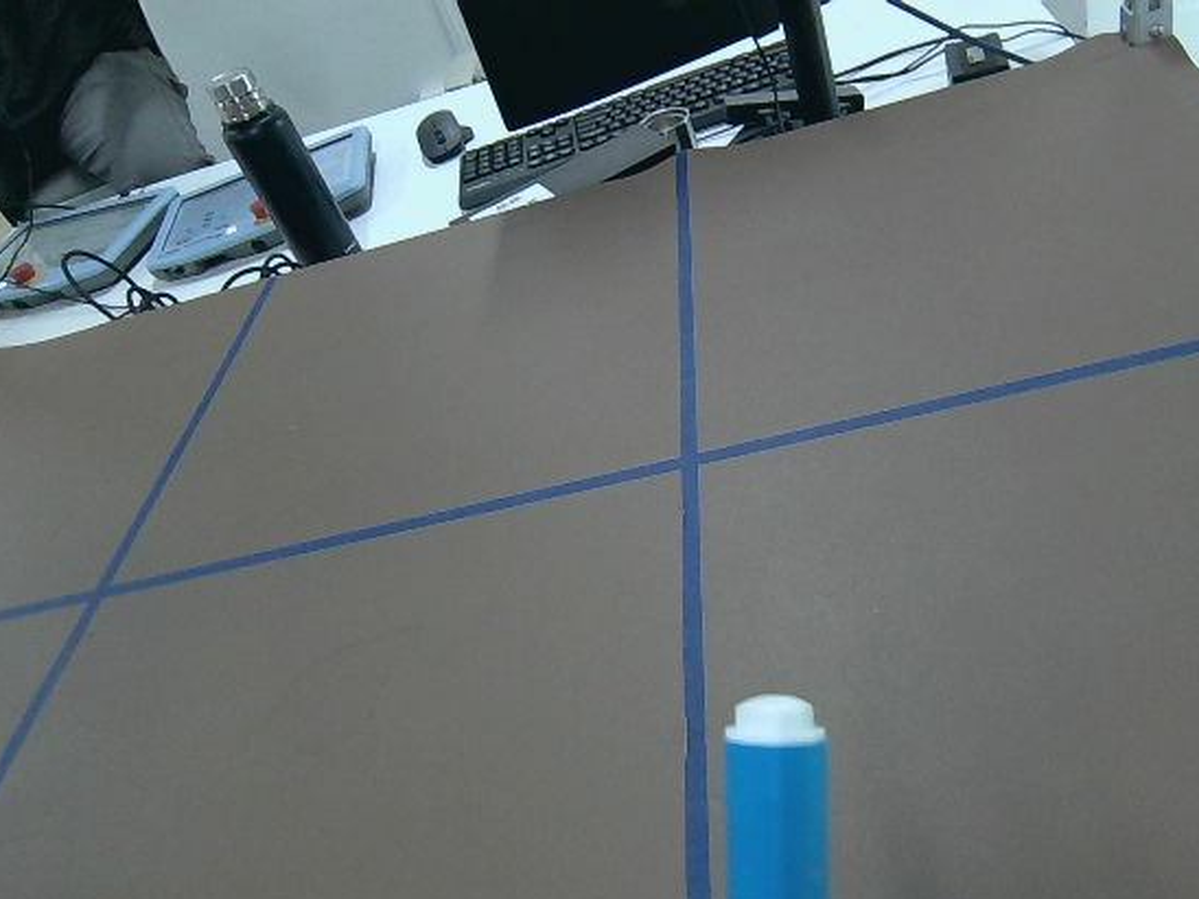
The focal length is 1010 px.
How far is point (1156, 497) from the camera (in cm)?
49.7
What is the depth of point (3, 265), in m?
1.309
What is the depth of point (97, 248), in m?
1.264
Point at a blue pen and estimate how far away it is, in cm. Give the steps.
Pixel: (777, 878)
Endpoints: (728, 872), (828, 871)
Span in the image = √((828 - 728)² + (872 - 871)²) = 100 px
True span ≈ 2.1 cm
Distance = focal length · true span / span in the image = 1010 · 2.1 / 100 = 21.2 cm
